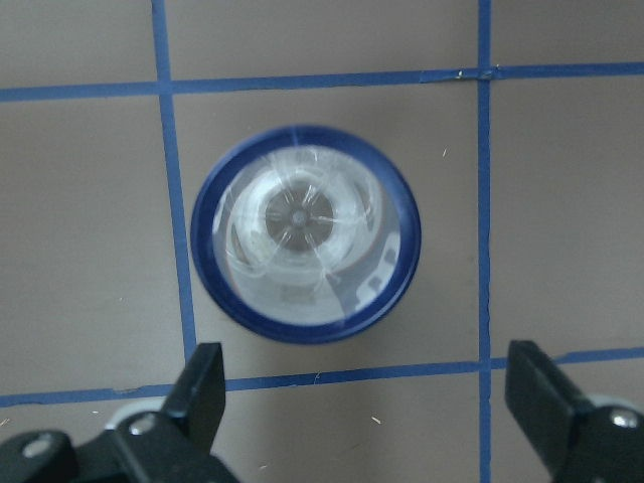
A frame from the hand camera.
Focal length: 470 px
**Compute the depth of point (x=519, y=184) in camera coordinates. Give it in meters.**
0.376 meters

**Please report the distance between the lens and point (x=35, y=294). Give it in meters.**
0.362 meters

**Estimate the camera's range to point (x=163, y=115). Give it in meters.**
0.353 meters

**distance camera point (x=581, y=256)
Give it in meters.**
0.386 meters

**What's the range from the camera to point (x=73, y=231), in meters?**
0.359 meters

